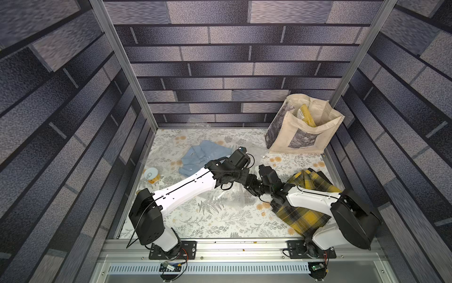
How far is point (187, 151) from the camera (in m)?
1.099
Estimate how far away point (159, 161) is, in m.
1.054
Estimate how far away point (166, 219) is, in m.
0.843
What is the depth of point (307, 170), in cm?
97.6
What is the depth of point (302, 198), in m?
0.576
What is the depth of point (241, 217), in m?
0.845
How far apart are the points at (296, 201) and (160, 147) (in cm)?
88.4
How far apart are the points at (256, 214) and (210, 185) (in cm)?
44.6
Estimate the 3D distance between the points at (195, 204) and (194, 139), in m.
0.450
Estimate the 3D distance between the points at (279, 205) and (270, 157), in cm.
32.5
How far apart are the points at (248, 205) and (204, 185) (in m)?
0.455
